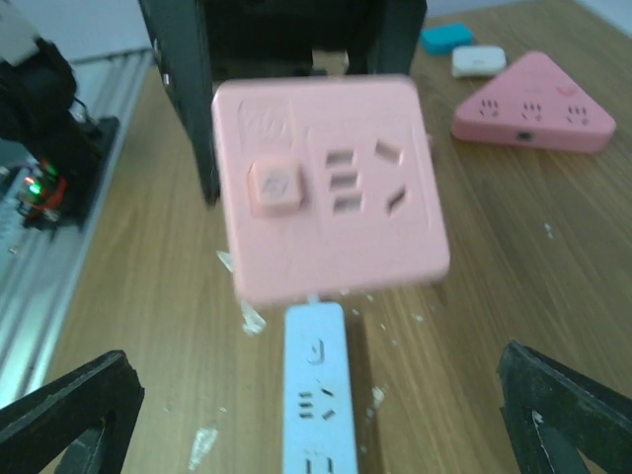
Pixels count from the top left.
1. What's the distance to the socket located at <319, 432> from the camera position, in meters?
0.236 meters.
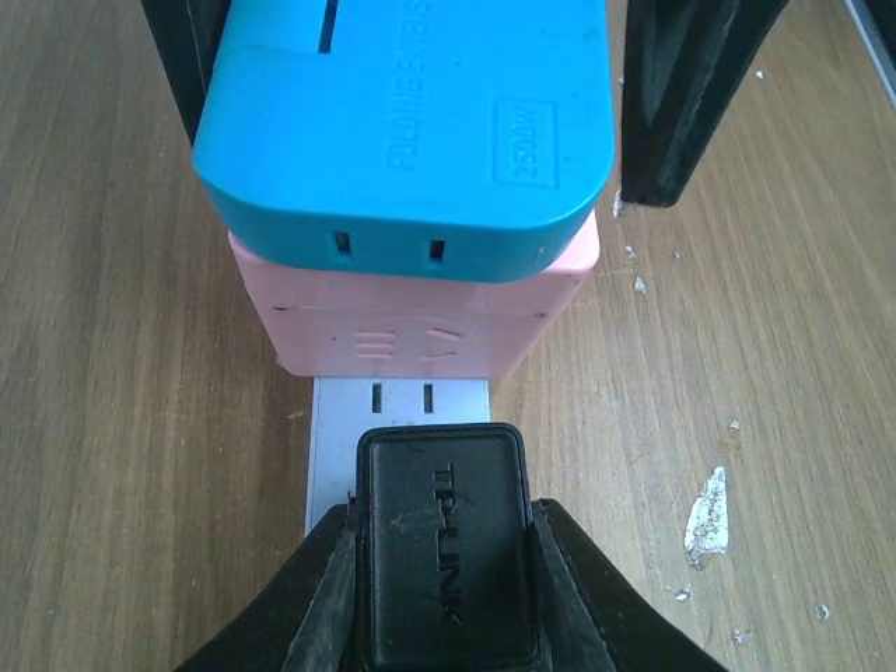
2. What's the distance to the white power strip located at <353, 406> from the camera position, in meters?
0.132 meters.
